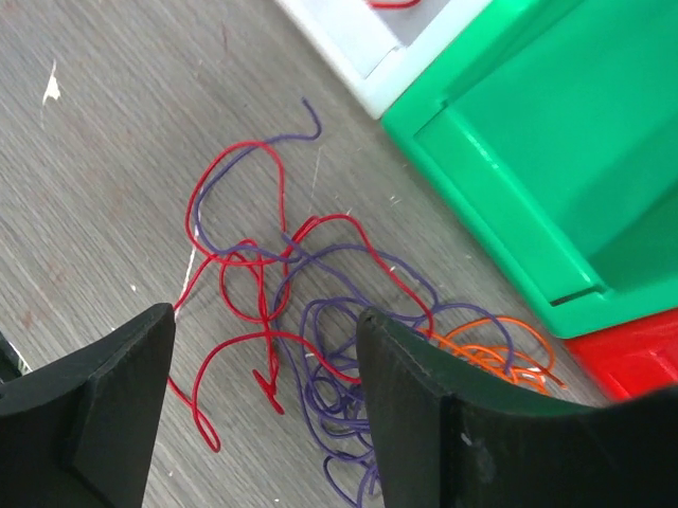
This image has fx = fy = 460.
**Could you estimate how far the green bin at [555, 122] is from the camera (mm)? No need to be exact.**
219 mm

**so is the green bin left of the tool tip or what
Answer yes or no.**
no

